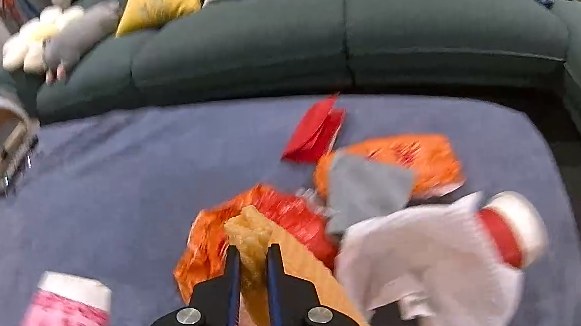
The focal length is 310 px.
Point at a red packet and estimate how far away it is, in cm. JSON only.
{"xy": [312, 135], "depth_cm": 32.4}
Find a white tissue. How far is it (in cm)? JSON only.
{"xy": [427, 274], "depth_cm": 17.1}
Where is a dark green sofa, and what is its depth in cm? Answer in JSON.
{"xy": [352, 45], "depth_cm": 71.7}
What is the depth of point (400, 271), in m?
0.19
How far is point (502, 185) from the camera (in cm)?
23.7
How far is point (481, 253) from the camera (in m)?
0.14
